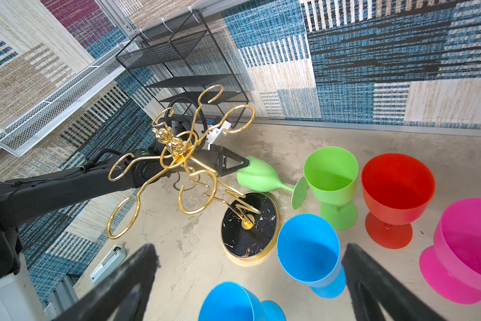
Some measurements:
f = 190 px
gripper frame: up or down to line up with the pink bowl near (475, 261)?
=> It's down.
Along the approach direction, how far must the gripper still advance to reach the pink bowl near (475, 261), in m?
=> The pink bowl near (475, 261) is 0.094 m ahead.
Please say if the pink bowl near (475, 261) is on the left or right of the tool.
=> I'd say right.
